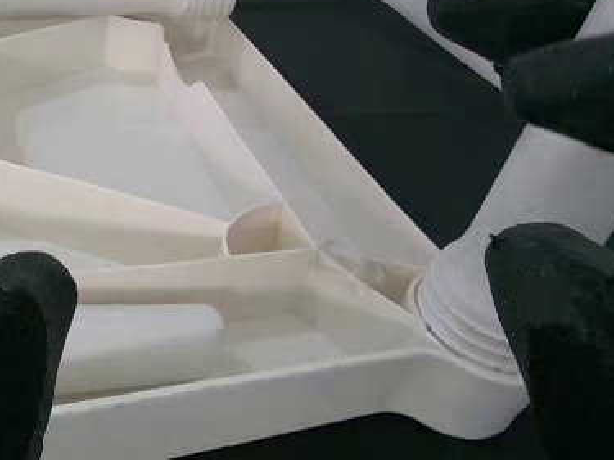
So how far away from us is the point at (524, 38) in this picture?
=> 200 mm
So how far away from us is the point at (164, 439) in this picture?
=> 197 mm
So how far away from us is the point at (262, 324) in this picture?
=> 257 mm
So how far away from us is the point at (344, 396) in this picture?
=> 227 mm
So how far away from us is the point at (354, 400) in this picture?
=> 231 mm
